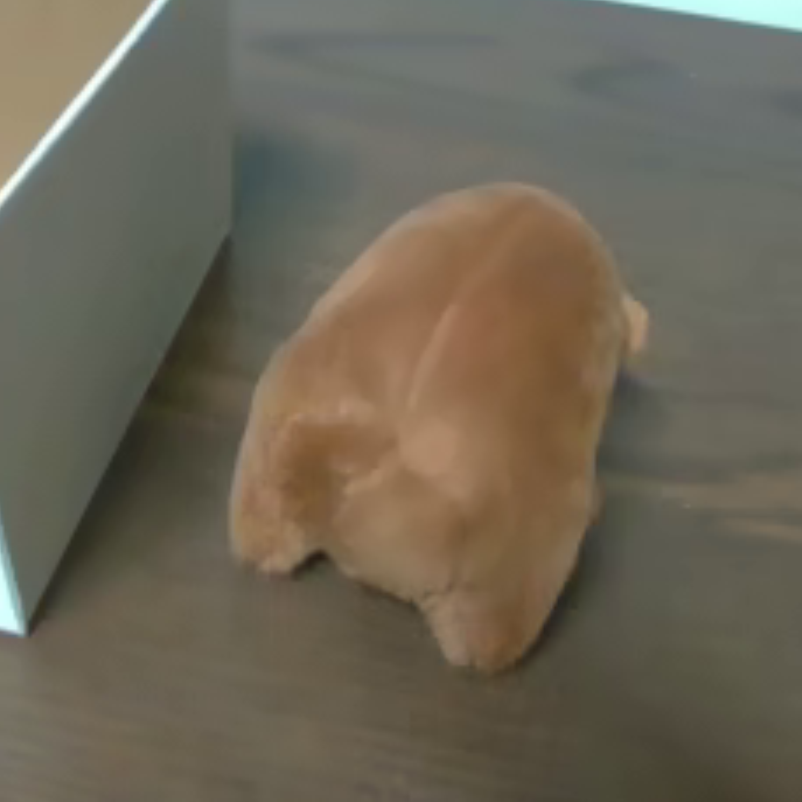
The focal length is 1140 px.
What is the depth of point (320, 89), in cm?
46.9
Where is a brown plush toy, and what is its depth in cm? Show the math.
Location: (436, 383)
Edges: (365, 580), (550, 195)
Size in the image = sqrt((550 - 365)**2 + (580 - 195)**2) = 427 px
Actual size ~ 9.6 cm
Distance from the camera = focal length * actual size / size in the image = 1140 * 9.6 / 427 = 25.6 cm
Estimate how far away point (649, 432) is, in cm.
33.9
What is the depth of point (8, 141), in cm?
38.5
